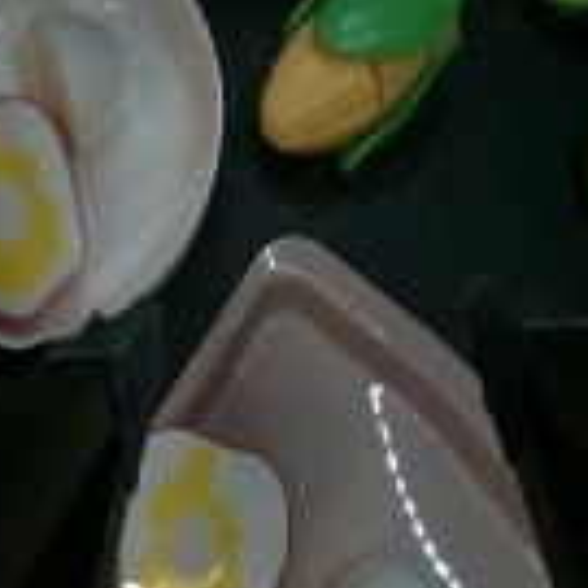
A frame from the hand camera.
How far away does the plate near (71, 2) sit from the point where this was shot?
10.1 inches
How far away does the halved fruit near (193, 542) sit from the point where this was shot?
8.4 inches
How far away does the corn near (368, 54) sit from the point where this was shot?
9.4 inches
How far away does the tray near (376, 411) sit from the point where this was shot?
9.8 inches
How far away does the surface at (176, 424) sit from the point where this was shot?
9.2 inches
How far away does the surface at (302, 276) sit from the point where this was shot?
9.8 inches
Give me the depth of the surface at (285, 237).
9.9 inches
